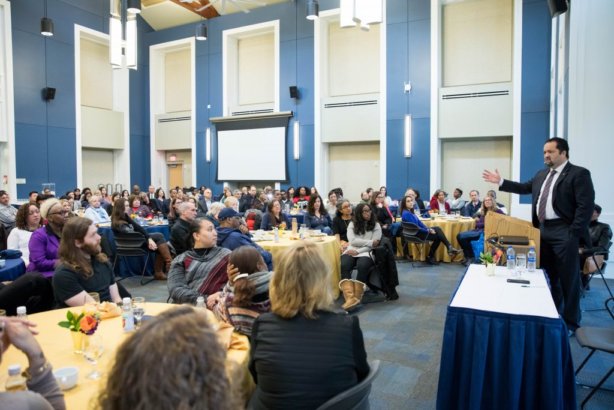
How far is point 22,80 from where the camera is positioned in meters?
12.7

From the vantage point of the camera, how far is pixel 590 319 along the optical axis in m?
4.41

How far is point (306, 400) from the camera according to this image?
1630mm

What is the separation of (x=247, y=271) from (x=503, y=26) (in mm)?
11804

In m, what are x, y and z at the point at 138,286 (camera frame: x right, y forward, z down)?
(-2.38, 6.11, 1.16)

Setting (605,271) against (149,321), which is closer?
(149,321)

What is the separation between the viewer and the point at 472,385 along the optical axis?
2184 mm

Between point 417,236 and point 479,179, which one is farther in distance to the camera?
point 479,179

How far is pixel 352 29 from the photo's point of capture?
13219 mm

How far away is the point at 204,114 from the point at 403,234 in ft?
33.1

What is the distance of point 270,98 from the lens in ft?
48.1

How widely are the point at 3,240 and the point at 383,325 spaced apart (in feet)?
13.9

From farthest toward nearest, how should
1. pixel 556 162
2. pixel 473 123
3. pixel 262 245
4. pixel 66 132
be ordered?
pixel 66 132, pixel 473 123, pixel 262 245, pixel 556 162

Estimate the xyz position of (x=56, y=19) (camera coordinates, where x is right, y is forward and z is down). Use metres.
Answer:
(-7.80, 13.44, -5.77)

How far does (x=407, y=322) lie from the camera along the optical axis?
4.39 metres

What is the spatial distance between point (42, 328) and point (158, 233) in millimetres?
4662

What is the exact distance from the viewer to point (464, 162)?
40.0ft

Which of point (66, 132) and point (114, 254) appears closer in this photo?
point (114, 254)

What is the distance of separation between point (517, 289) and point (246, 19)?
13880 mm

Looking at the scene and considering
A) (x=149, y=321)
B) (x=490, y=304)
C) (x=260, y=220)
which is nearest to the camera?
(x=149, y=321)

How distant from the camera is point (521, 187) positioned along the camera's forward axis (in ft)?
13.1

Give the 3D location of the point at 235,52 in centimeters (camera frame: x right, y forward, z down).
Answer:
(-251, 1512, -534)

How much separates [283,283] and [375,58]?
12.4 m
